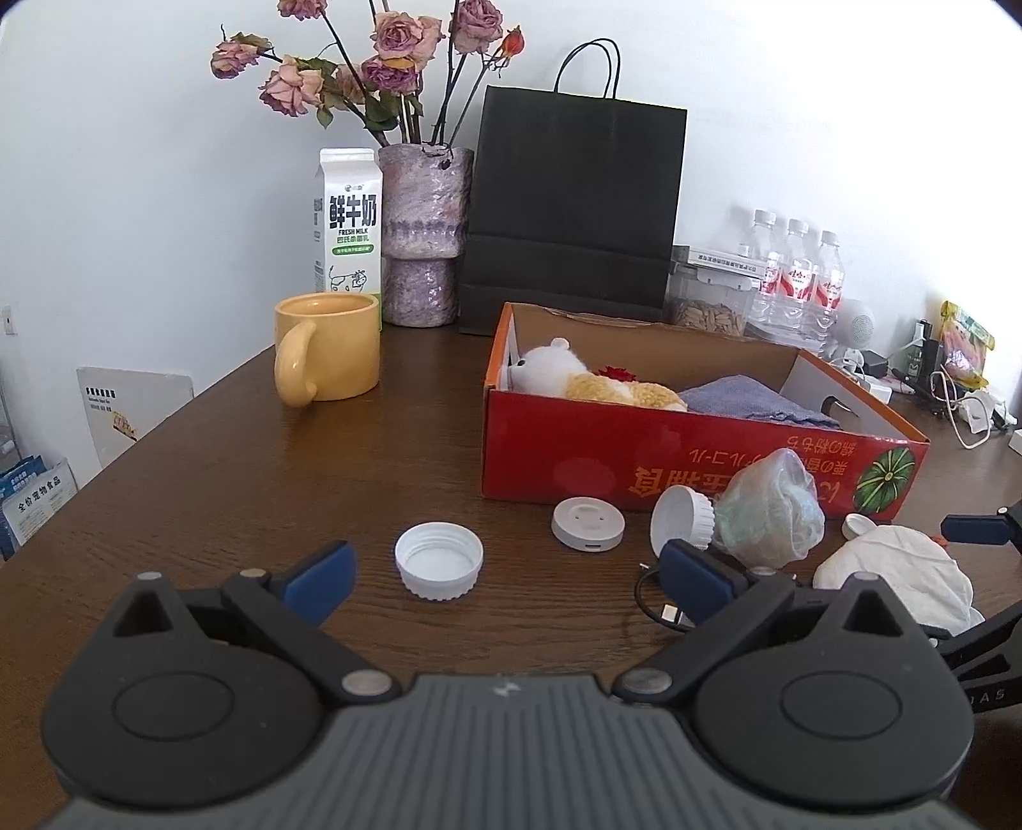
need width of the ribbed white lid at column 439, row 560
Maybe 4 centimetres.
